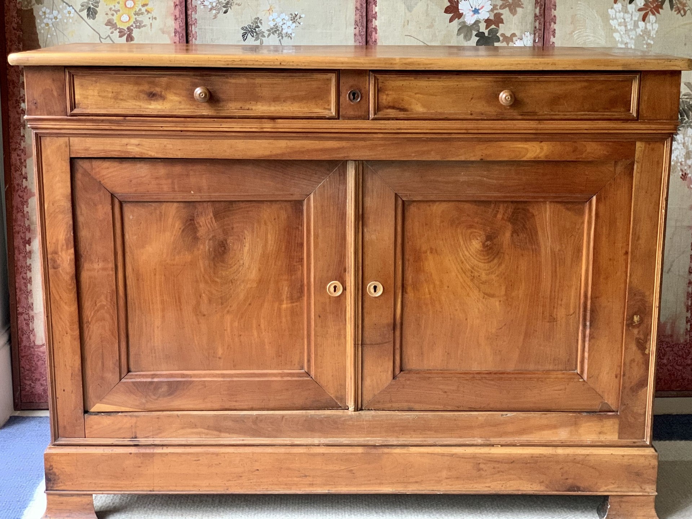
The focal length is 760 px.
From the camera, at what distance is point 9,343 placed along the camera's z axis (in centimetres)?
222

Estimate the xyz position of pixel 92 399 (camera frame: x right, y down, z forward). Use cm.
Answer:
(-55, 31, 165)

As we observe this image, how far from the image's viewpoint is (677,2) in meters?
2.08

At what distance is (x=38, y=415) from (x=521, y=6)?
1812 mm

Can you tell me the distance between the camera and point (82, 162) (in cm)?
156

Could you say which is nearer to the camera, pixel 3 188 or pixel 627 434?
pixel 627 434

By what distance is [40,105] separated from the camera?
4.99 feet

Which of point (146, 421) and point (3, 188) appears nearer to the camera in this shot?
point (146, 421)

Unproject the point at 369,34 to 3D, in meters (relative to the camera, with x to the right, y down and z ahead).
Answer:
(0.07, -0.62, 2.08)

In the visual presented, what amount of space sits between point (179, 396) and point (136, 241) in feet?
1.15

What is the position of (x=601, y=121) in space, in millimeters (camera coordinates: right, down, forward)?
(521, -282, 1543)

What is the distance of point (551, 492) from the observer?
168cm

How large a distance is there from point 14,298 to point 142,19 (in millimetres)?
876

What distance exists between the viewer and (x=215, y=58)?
1483 mm

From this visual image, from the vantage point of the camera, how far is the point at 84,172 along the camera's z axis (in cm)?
156

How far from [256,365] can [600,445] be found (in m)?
0.78

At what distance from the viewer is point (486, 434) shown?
167 cm

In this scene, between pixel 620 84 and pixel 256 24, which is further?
pixel 256 24

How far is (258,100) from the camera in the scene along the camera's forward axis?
153 cm

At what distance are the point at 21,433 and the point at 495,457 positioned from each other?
51.9 inches

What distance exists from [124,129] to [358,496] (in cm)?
101
